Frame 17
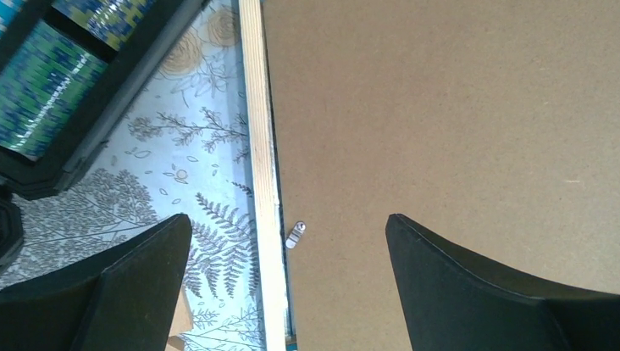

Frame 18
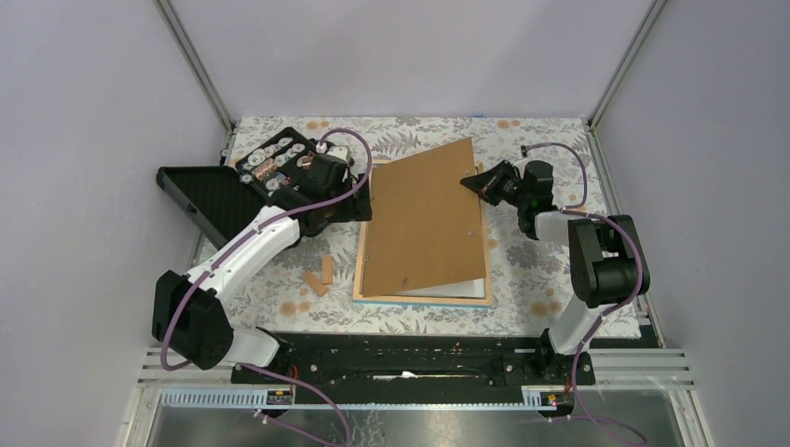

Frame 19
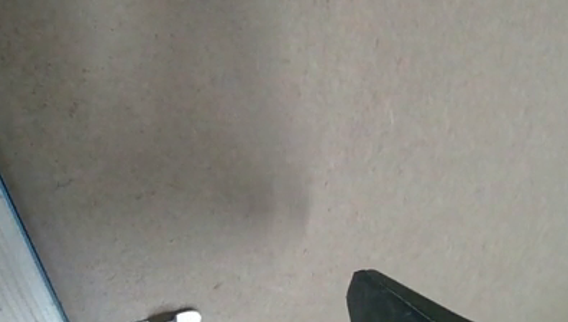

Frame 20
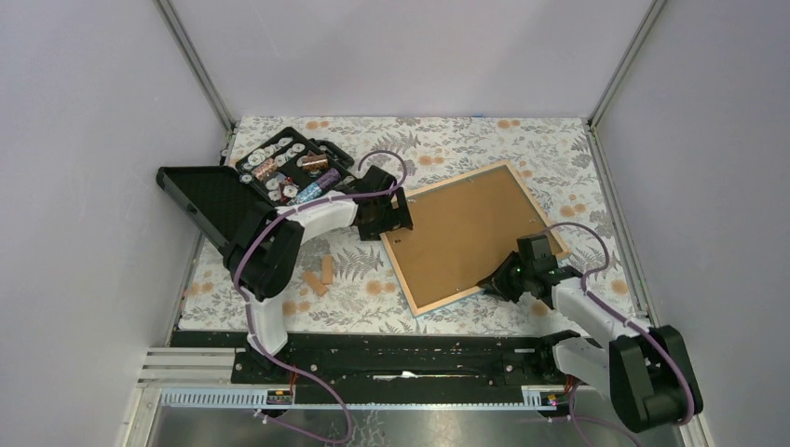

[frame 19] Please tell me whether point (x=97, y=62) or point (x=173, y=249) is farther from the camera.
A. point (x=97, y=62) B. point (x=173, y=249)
B
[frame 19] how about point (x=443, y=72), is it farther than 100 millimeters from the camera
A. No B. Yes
B
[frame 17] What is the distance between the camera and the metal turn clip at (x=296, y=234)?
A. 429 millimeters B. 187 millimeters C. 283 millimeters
C
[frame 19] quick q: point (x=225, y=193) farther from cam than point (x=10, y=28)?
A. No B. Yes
B
